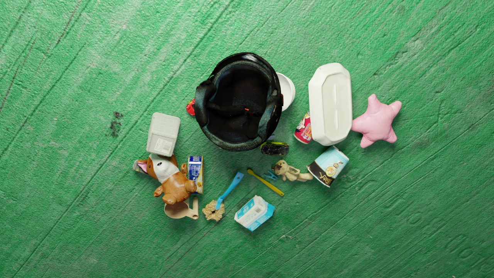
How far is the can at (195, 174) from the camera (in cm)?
121.2
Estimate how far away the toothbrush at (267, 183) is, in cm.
130.1
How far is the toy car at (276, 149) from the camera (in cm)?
121.6
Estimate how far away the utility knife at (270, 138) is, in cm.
120.1
